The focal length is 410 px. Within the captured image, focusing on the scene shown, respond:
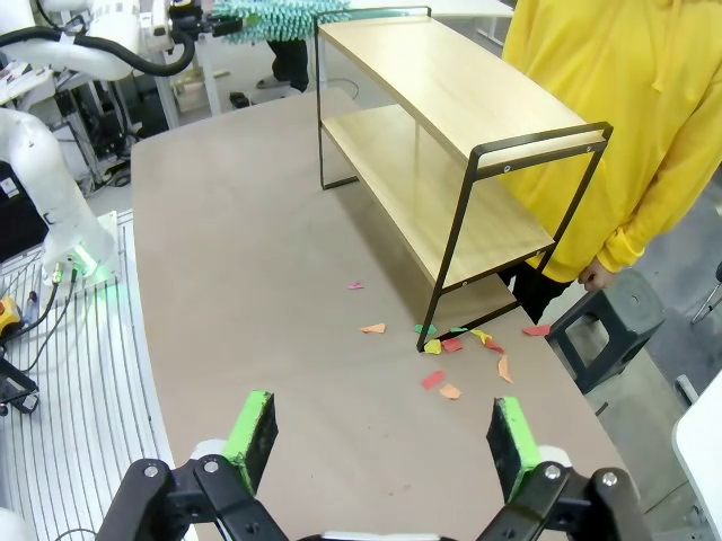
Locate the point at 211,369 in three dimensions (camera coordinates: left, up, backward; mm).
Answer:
(221, -135, -608)

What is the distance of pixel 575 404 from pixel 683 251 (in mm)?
1721

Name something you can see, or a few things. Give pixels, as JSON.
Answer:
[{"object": "black stool", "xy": [599, 327]}]

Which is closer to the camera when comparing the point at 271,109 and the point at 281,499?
the point at 281,499

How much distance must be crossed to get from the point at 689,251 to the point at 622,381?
90.7cm

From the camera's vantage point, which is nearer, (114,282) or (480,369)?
(480,369)

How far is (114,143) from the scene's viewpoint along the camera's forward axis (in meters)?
2.174

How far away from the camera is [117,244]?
938 millimetres

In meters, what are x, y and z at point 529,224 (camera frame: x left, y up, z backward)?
(-0.224, 0.073, -0.489)

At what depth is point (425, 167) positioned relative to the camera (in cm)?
57.5

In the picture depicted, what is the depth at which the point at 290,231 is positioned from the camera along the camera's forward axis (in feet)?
2.478

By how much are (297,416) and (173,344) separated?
25.8cm

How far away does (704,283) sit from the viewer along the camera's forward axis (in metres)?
1.448

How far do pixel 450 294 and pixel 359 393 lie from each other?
211mm

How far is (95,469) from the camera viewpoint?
639 millimetres

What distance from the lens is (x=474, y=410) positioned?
1.705 feet

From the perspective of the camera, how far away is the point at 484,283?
2.083 feet

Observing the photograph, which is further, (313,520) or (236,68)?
(236,68)
